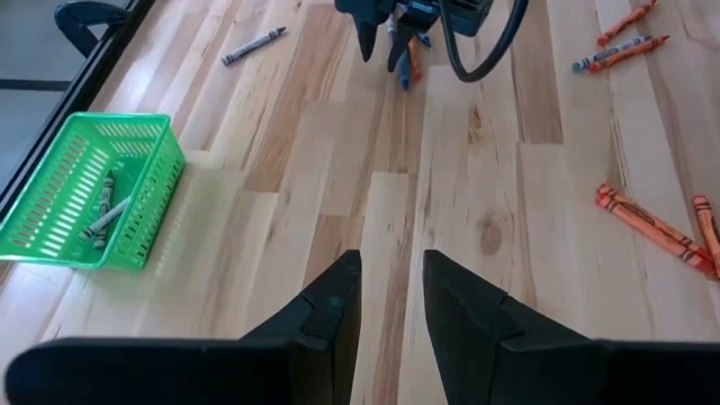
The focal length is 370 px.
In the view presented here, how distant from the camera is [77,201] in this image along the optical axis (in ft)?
1.178

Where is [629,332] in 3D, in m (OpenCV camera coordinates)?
(0.194, 0.092, 0.262)

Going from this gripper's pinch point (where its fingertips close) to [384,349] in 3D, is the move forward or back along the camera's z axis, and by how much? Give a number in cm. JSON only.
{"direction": "forward", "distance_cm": 16.8}

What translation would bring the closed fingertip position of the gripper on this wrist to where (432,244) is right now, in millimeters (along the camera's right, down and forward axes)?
(50, 14, 201)

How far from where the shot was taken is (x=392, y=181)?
13.54 inches

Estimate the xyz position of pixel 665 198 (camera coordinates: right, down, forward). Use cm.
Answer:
(25.5, -0.6, 30.3)

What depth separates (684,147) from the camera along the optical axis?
0.322 m

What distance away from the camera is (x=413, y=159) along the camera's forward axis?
0.352 metres

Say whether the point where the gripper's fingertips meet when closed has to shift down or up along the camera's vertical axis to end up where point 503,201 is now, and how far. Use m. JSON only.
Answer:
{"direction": "up", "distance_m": 0.022}

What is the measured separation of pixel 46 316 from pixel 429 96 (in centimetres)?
41.9

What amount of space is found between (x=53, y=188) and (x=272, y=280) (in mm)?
232

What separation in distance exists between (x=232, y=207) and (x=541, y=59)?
36.0 cm

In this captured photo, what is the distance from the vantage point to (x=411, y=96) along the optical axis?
15.31 inches

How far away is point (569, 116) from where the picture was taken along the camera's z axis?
35.2 cm

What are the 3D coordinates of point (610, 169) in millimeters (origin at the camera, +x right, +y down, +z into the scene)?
(221, -33, 322)

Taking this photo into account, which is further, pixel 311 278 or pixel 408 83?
pixel 408 83

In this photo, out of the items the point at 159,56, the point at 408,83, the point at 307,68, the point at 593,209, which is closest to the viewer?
the point at 593,209

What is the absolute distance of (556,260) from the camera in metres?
0.292

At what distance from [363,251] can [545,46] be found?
0.305 meters

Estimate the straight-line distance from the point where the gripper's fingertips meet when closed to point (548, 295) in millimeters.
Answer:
223

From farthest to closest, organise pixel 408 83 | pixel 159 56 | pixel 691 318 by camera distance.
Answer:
pixel 159 56, pixel 408 83, pixel 691 318

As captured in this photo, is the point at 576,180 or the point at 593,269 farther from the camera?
the point at 576,180

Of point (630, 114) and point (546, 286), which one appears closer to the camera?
point (546, 286)

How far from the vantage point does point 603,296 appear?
0.275 m

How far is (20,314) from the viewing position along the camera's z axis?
0.328 m

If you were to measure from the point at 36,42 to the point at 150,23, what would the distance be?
89.59 inches

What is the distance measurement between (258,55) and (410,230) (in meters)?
0.299
